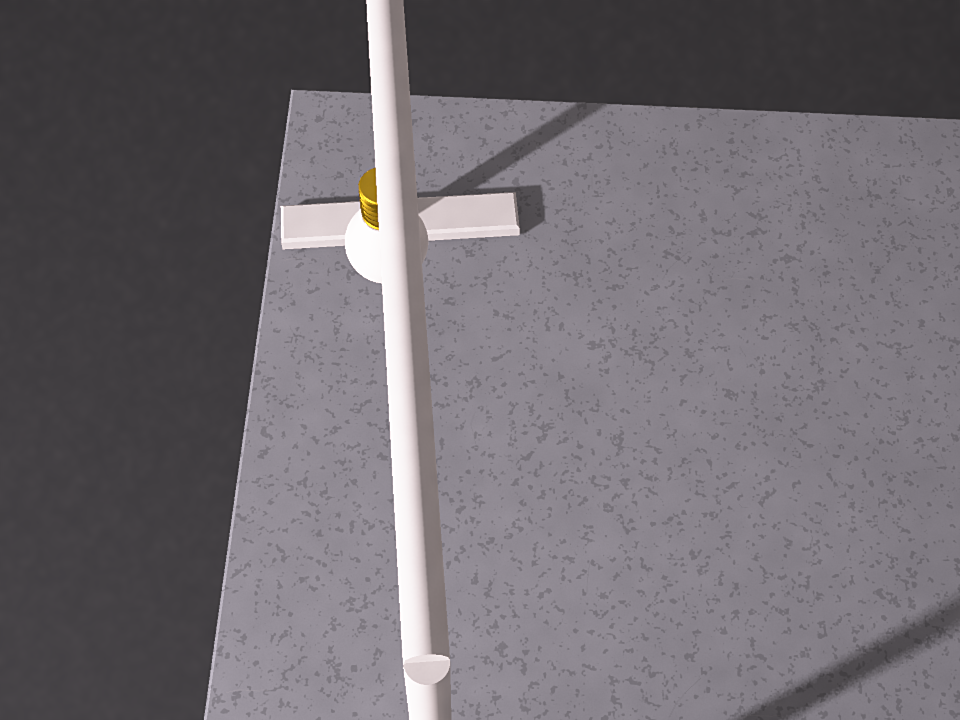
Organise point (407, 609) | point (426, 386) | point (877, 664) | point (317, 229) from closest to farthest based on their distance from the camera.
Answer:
point (407, 609)
point (426, 386)
point (877, 664)
point (317, 229)

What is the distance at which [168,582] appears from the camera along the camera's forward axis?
1.847 metres

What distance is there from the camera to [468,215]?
38.46 inches

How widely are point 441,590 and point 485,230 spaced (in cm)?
57.7

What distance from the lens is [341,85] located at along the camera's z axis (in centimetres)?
223.7

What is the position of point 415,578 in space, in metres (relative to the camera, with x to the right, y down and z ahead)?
(-0.019, 0.063, 0.416)

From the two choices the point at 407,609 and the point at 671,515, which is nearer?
the point at 407,609

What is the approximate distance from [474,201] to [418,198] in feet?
0.125

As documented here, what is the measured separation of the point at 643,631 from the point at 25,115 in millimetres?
1651

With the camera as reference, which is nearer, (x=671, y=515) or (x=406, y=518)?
(x=406, y=518)

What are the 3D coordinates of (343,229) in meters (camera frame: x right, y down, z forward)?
(-0.092, -0.087, 0.970)

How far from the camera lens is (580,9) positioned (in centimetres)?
231.6

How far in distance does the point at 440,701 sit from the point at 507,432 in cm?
49.0

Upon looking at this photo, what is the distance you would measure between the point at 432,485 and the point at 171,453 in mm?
1556

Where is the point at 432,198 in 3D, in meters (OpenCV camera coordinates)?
(-0.032, -0.110, 0.983)

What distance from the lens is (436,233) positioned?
3.189ft

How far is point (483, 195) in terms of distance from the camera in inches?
38.77

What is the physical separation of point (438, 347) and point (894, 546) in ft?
1.018

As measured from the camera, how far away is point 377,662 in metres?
0.841

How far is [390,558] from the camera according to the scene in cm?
87.1

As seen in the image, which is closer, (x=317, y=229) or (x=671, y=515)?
(x=671, y=515)

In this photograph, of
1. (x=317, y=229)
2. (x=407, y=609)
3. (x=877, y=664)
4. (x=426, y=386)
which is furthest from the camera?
(x=317, y=229)

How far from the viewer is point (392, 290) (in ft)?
1.519
